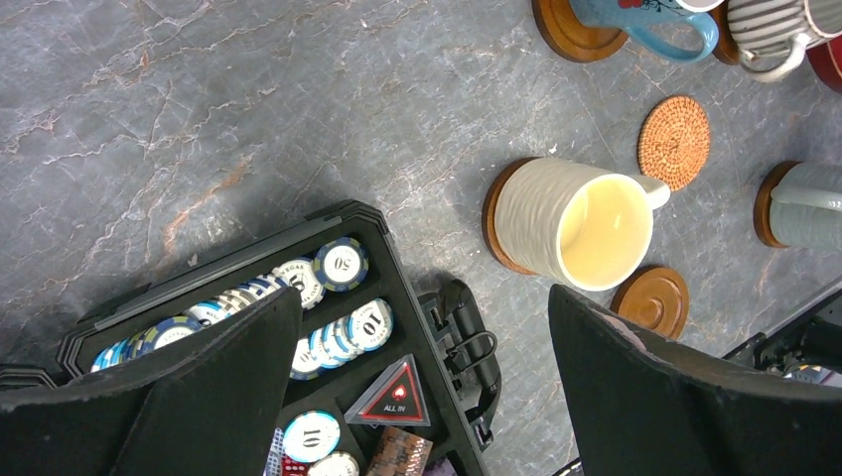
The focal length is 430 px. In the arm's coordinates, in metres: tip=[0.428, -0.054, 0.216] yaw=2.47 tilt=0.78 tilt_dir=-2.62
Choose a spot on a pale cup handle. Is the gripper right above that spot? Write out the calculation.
Pale cup handle: pixel (656, 188)
Where the gripper would land: (347, 230)
Offset right in the image ≈ 0.243 m
Offset up in the image ≈ 0.023 m
Image right, in the arm's axes = (cos(yaw), sin(yaw)) = (cos(2.47), sin(2.47)) = (-0.783, 0.622)
Image up, in the arm's axes = (-sin(yaw), cos(yaw)) = (-0.622, -0.783)
Move = offset right × image right + offset up × image up = 0.243 × (-0.783, 0.622) + 0.023 × (-0.622, -0.783) = (-0.205, 0.133) m
Goal = tip + move = (0.428, -0.054) + (-0.205, 0.133) = (0.223, 0.079) m
Distance to move = √((-0.205)² + 0.133²) = 0.244 m
Lined up (within 0.02 m)? 0.244 ≥ 0.02, so no
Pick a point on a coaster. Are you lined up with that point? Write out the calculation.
Coaster: pixel (673, 143)
Where the gripper would land: (347, 230)
Offset right in the image ≈ 0.349 m
Offset up in the image ≈ 0.064 m
Image right, in the arm's axes = (cos(yaw), sin(yaw)) = (cos(2.47), sin(2.47)) = (-0.783, 0.622)
Image up, in the arm's axes = (-sin(yaw), cos(yaw)) = (-0.622, -0.783)
Move = offset right × image right + offset up × image up = 0.349 × (-0.783, 0.622) + 0.064 × (-0.622, -0.783) = (-0.313, 0.167) m
Goal = tip + move = (0.428, -0.054) + (-0.313, 0.167) = (0.115, 0.113) m
Distance to move = √((-0.313)² + 0.167²) = 0.355 m
Lined up (within 0.02 m)? 0.355 ≥ 0.02, so no
